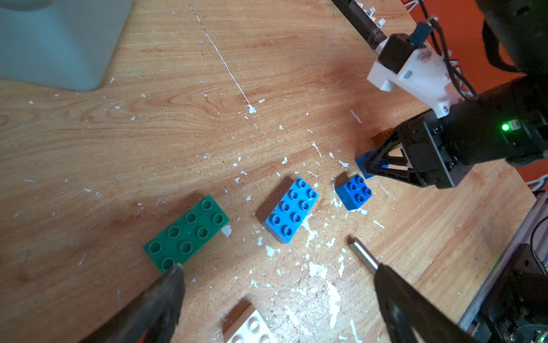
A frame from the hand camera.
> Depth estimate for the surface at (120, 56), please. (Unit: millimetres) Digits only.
215
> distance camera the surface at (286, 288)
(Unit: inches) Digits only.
7.7
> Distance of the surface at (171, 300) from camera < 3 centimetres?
no
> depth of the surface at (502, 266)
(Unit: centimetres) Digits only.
31.4
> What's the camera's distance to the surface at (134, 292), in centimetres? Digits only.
15.7
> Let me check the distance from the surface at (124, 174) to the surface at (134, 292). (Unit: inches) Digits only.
3.8
